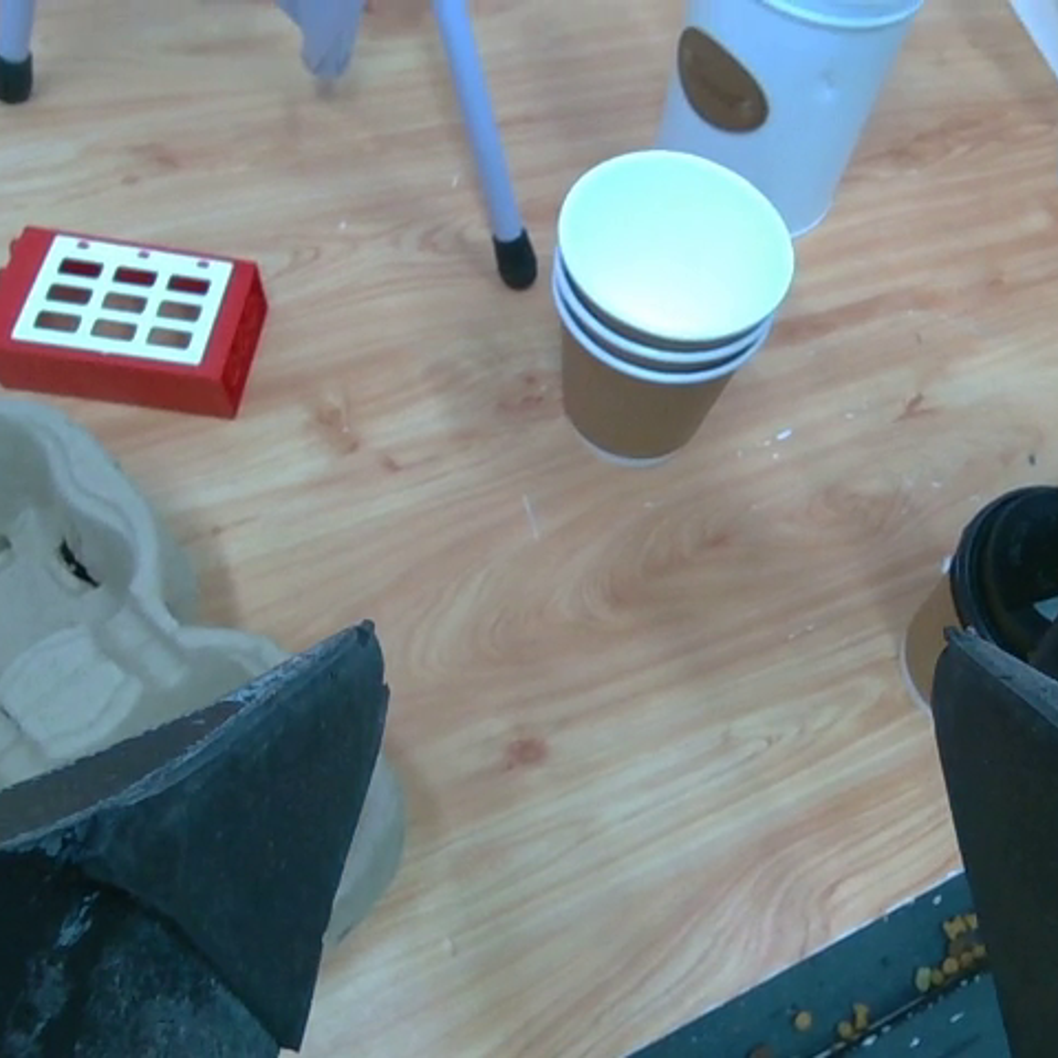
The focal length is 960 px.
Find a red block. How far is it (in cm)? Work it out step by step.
Position in the image: (122, 320)
Opposite edges: (105, 400), (129, 244)
Size in the image = sqrt((129 - 105)^2 + (400 - 244)^2) = 158 px
Actual size ≈ 6.8 cm
Depth = focal length * actual size / size in the image = 960 * 6.8 / 158 = 41.3 cm
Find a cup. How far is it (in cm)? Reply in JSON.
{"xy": [783, 60], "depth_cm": 42.2}
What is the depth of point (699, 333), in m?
0.34
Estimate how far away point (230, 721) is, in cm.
10.1
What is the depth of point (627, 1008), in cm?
34.6
